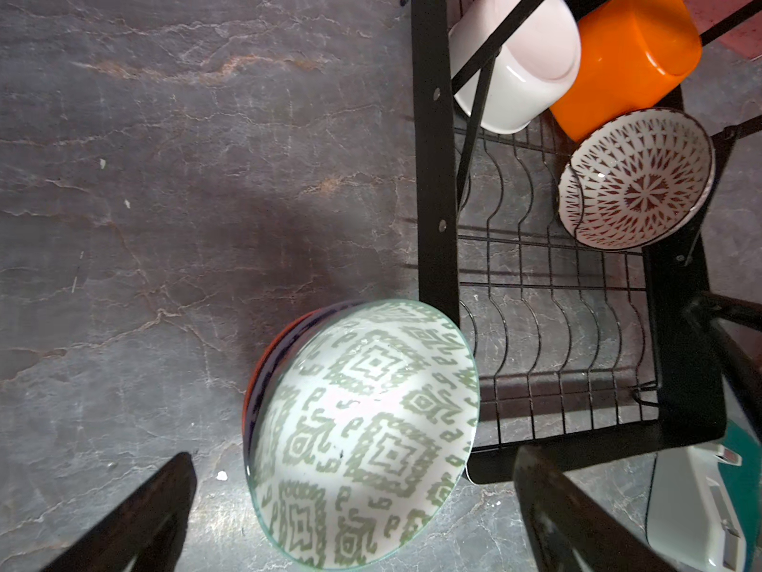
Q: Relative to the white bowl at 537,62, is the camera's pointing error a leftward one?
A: yes
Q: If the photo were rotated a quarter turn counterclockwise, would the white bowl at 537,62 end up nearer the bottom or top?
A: top
